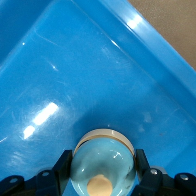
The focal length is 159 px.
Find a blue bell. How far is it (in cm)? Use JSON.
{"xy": [103, 164], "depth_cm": 12.4}
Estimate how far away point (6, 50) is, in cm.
14.4
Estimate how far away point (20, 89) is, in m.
0.155
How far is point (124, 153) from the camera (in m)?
0.131
